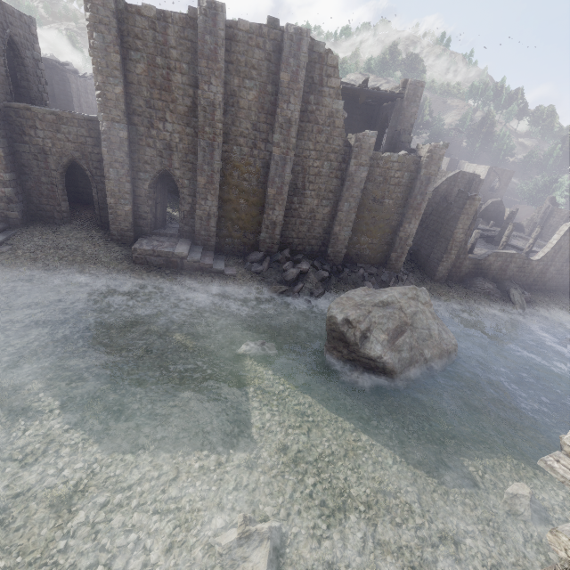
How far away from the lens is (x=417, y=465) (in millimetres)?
10000

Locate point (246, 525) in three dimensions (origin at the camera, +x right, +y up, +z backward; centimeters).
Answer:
(-95, -594, -702)

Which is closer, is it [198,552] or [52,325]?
[198,552]

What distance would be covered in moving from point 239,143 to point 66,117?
9.37 meters

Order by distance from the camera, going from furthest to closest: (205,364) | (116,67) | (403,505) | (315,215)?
(315,215), (116,67), (205,364), (403,505)

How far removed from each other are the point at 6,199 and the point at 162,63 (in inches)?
448

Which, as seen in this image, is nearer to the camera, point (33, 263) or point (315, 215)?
point (33, 263)

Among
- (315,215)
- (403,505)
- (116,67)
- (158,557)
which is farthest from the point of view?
(315,215)

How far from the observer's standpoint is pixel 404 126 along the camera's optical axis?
22.0m

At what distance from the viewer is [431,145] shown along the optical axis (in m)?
18.3

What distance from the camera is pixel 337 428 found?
10695mm

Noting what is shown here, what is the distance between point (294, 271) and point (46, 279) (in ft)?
43.4

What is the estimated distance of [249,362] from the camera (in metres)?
12.8

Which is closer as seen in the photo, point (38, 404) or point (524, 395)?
point (38, 404)

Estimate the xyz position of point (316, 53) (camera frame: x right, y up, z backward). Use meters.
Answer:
(1.71, 12.51, -15.43)

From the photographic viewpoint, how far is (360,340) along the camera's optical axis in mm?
12633

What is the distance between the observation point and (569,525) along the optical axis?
3729mm

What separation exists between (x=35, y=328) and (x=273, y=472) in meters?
11.2

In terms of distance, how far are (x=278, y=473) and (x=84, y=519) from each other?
503cm

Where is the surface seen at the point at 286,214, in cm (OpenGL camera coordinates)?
(9, 479, -1927)

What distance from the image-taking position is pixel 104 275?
15.5 meters

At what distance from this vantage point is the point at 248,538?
6906 millimetres

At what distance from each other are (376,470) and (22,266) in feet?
60.8
